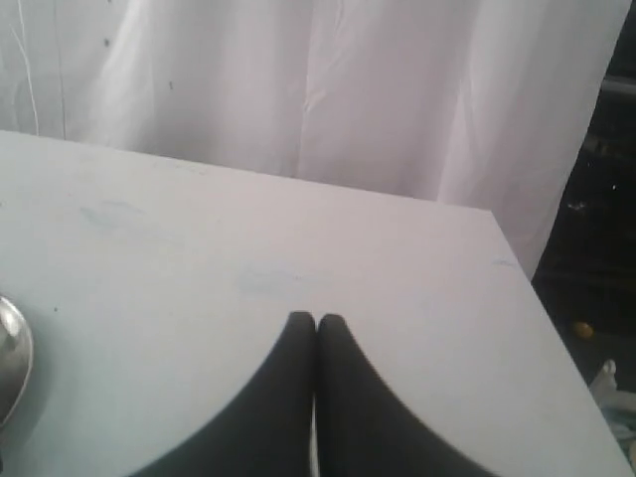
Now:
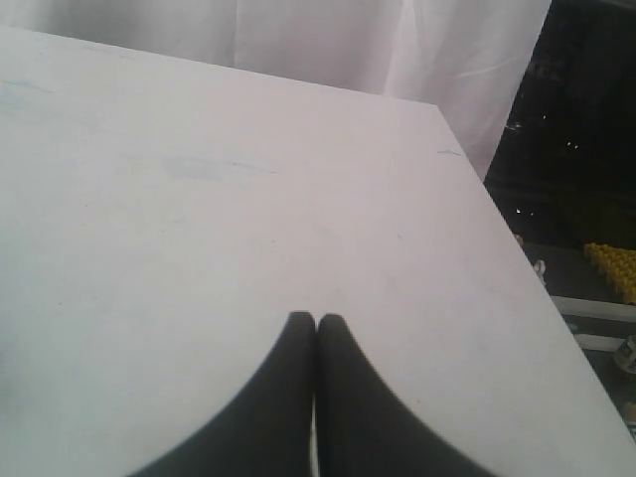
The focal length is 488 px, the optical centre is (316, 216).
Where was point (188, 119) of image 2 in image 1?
[257, 232]
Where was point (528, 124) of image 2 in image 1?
[591, 206]
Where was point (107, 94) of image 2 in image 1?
[188, 210]
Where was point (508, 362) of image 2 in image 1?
out of view
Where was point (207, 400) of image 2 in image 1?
out of view
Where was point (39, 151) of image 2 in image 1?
[130, 268]
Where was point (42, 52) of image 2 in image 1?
[134, 169]
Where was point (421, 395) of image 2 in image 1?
out of view
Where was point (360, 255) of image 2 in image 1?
[416, 377]
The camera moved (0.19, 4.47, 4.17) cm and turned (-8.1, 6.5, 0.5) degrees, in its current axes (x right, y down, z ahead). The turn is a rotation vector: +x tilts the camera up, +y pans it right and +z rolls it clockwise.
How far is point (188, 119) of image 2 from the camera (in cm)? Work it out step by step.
Match in image 1: (257, 232)
Lens distortion: small
With the camera's turn undone = (257, 232) rotated by (8.1, -6.5, -0.5) degrees = (199, 163)
Disparity in y = 163 − 119 = 44 px
Pixels from centre = 163 − 216 = -53 px
Depth = (focal length × move down − pixels from centre × move ahead) / disparity = (488 × 4.47 − (-53) × 4.17) / 44 = (2181.36 − (-221.01)) / 44 = 2402.37 / 44 = 54.6 cm
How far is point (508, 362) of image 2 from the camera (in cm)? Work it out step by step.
Match in image 1: out of view, so can't triangulate
Estimated depth ≈ 34.8 cm
